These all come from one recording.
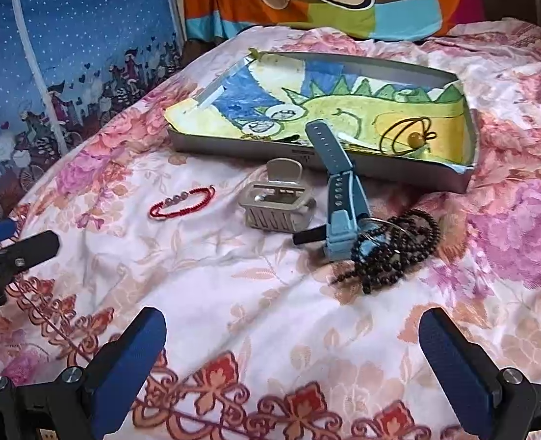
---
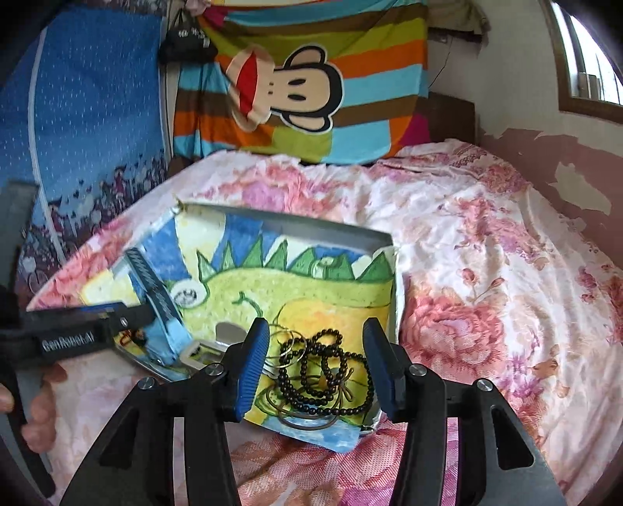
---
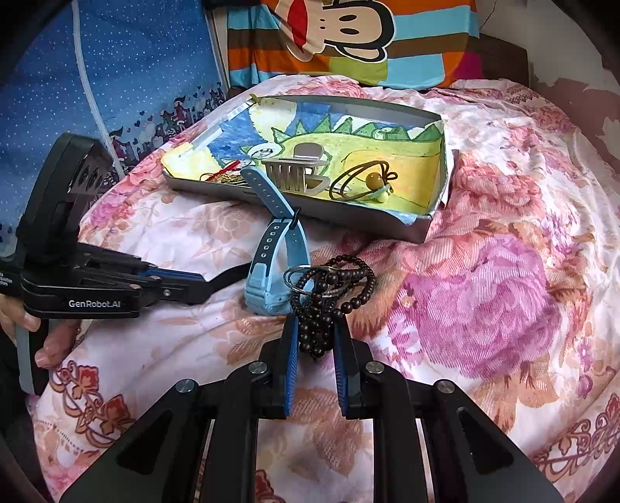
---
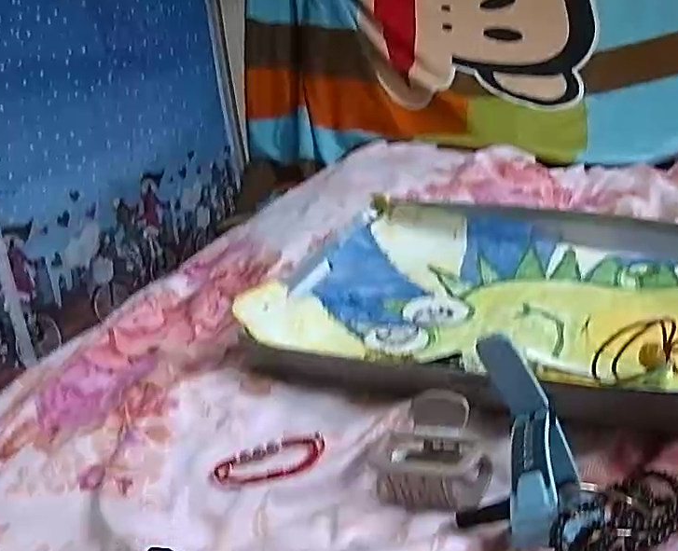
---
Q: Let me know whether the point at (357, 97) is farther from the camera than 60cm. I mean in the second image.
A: Yes.
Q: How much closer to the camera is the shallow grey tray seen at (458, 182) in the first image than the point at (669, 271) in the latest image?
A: 19.0cm.
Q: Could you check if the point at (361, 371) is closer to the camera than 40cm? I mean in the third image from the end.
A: Yes.
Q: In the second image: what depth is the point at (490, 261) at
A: About 33.2cm.
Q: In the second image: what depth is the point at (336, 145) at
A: About 107.3cm.
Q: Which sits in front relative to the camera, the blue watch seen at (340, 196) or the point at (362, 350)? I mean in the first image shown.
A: The point at (362, 350).
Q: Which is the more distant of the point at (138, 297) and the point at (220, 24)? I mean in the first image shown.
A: The point at (220, 24).
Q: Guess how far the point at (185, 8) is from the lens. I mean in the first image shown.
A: About 122.2cm.
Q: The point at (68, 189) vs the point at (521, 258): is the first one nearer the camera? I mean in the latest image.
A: No.
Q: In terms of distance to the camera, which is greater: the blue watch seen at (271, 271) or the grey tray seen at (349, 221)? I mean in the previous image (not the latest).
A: The grey tray.
